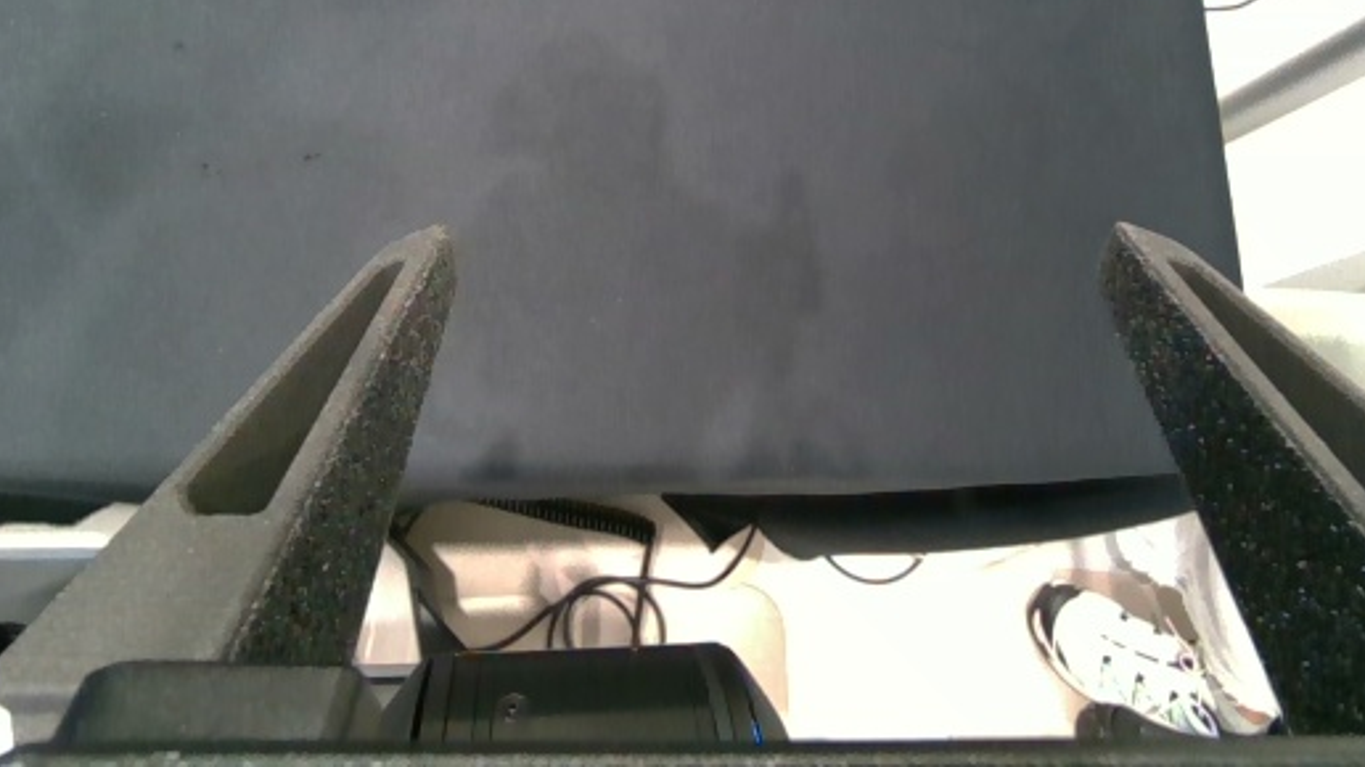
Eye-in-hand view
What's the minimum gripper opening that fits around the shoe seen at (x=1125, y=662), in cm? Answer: Approx. 11.2cm.
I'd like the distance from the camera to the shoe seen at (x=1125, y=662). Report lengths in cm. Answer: Approx. 106.7cm.
